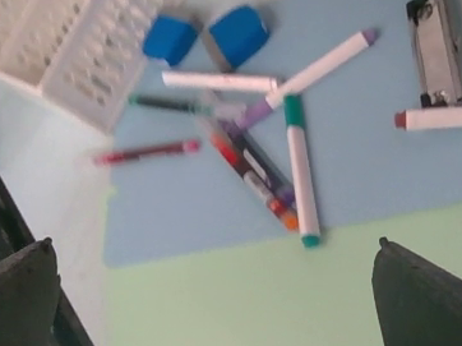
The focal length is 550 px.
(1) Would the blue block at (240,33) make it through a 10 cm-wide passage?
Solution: yes
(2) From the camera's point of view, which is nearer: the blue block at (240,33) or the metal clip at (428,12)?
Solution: The closer one is the metal clip.
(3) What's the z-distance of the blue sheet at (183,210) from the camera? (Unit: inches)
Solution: The blue sheet at (183,210) sits about 17.7 in away.
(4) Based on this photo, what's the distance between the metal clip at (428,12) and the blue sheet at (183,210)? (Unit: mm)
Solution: ~235 mm
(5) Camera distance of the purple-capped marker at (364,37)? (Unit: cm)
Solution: That's 40.2 cm.
